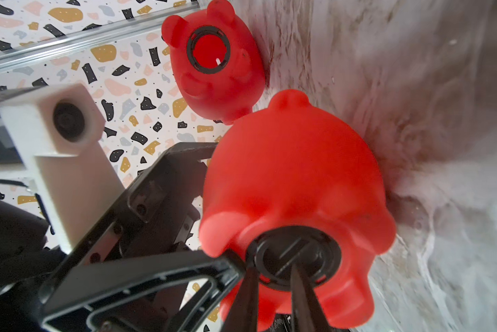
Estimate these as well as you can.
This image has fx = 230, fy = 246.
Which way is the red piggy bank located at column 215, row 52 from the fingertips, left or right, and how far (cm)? Approximately 6.4 cm to the left.
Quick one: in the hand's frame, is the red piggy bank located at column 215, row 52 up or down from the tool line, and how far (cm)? The gripper should go 6.4 cm up.
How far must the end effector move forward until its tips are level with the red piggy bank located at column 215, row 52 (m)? Close to 0.191 m.
